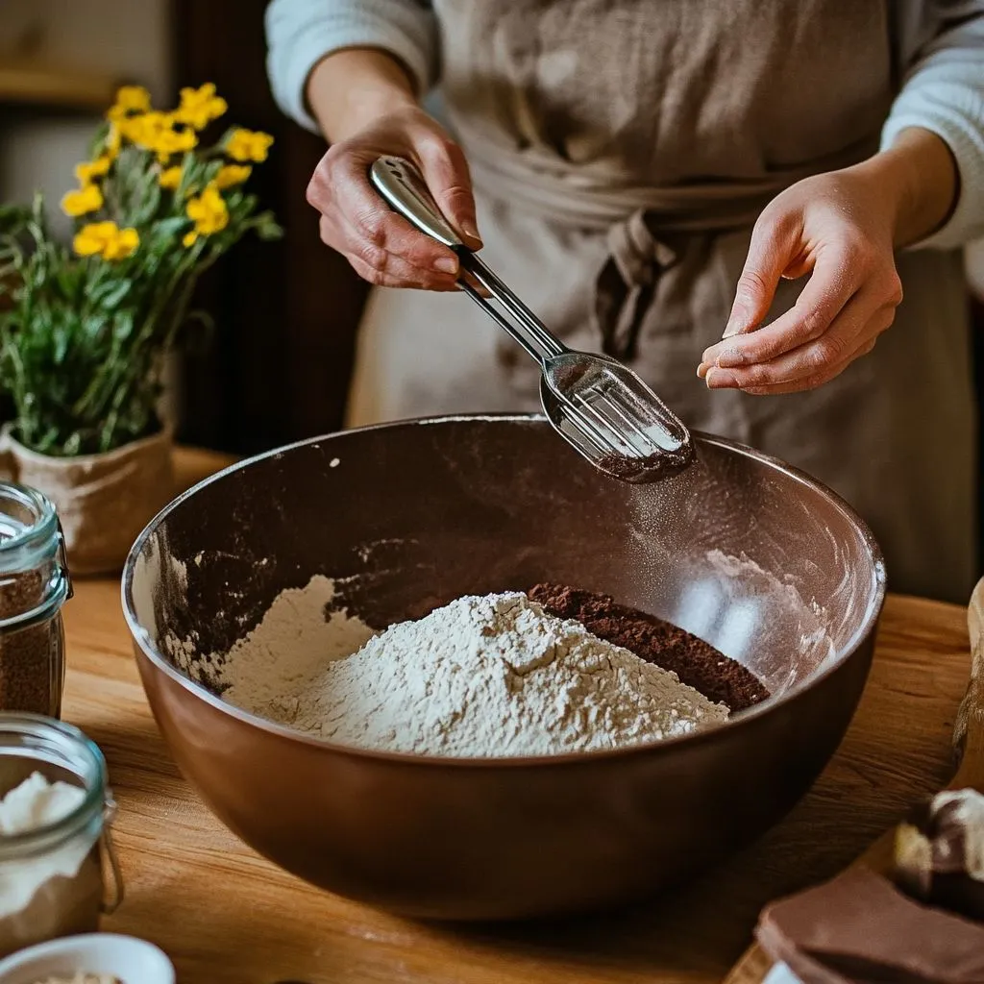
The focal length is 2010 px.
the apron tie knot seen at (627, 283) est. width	3.8 centimetres
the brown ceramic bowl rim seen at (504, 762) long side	32.3 centimetres
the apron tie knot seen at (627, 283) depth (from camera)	130.8 centimetres
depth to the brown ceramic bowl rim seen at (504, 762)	81.9 centimetres
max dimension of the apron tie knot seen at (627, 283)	9.8 centimetres
